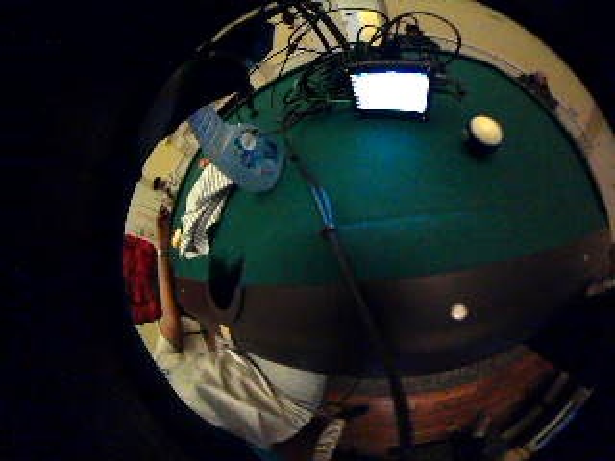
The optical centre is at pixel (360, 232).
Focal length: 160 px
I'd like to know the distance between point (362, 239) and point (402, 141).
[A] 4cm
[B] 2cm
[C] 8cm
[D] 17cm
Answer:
D
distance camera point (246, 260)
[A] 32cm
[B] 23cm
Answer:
B
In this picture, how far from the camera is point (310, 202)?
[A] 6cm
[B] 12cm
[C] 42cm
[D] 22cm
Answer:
D
